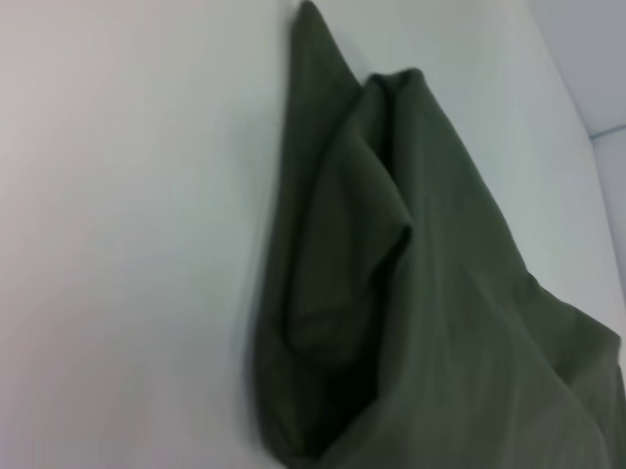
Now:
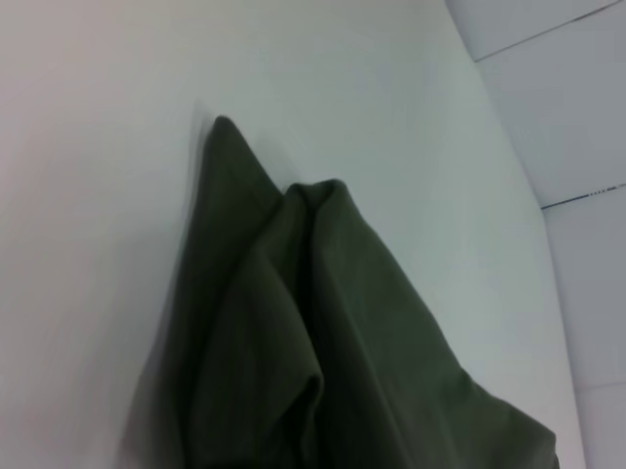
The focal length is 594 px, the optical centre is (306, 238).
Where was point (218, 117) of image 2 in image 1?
[303, 3]
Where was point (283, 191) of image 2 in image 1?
[361, 83]
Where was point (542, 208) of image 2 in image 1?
[590, 137]
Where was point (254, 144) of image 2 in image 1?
[333, 35]
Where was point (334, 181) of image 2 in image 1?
[409, 70]
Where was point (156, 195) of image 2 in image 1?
[256, 70]
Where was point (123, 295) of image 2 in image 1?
[240, 154]
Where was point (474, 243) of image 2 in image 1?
[529, 161]
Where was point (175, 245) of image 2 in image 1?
[276, 118]
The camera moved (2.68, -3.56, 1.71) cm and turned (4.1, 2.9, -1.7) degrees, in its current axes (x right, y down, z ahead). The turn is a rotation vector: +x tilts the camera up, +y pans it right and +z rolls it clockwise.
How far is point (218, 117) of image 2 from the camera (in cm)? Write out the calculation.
Same point in image 1: (303, 3)
Lens distortion: small
With the camera's turn undone = (303, 3) rotated by (-4.1, -2.9, 1.7) degrees = (280, 50)
Shift in y = 50 − 117 = -67 px
Pixels from centre = 50 − 238 = -188 px
Depth = (focal length × move down − pixels from centre × move ahead) / shift = (594 × (-3.56) − (-188) × 1.71) / (-67) = (-2114.64 − (-321.48)) / (-67) = -1793.16 / (-67) = 26.8 cm
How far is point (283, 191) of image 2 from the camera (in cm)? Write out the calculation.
Same point in image 1: (361, 83)
Lens distortion: small
With the camera's turn undone = (361, 83) rotated by (-4.1, -2.9, 1.7) degrees = (334, 129)
Shift in y = 129 − 191 = -62 px
Pixels from centre = 129 − 238 = -109 px
Depth = (focal length × move down − pixels from centre × move ahead) / shift = (594 × (-3.56) − (-109) × 1.71) / (-62) = (-2114.64 − (-186.39)) / (-62) = -1928.25 / (-62) = 31.1 cm
